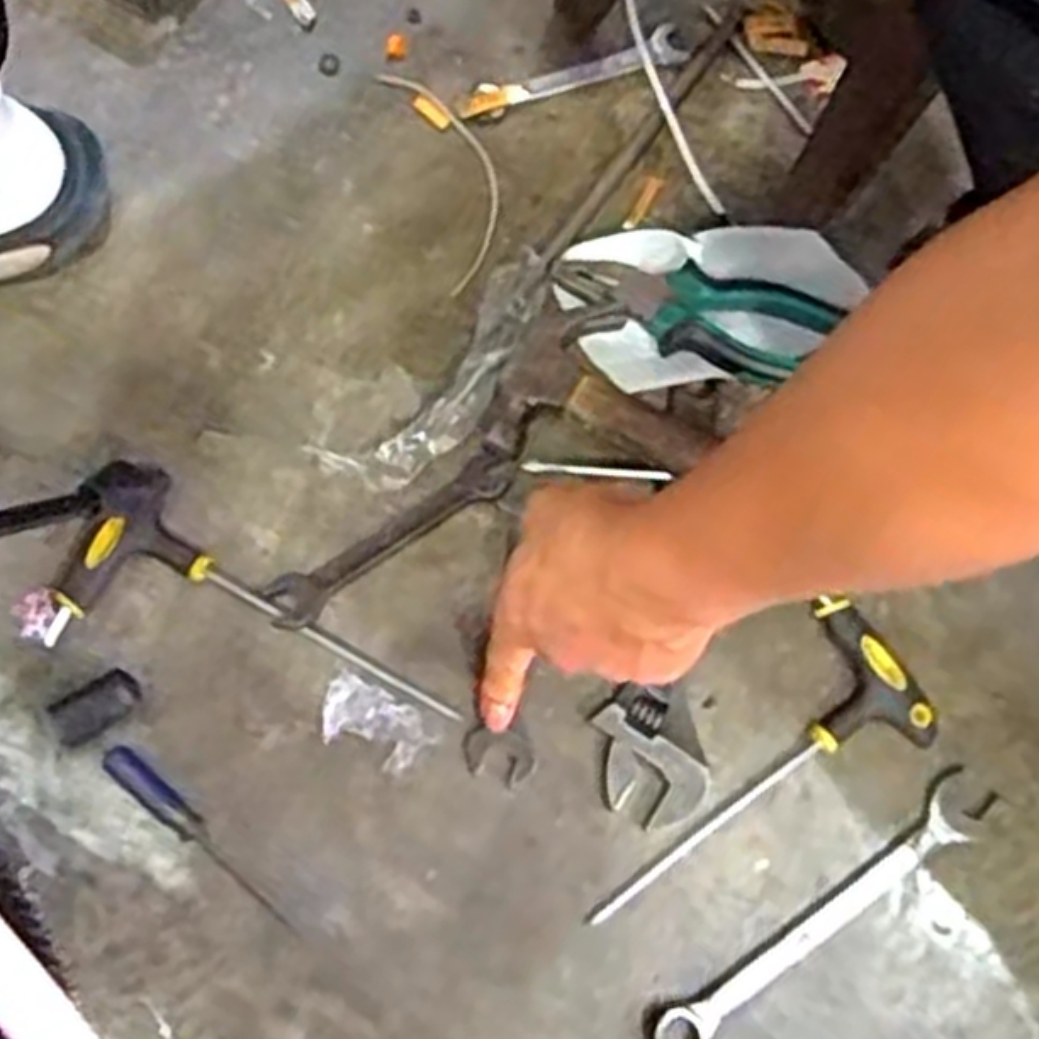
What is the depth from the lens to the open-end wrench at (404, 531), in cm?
63.3
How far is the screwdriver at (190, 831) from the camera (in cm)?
58.8
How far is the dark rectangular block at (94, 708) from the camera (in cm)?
59.4
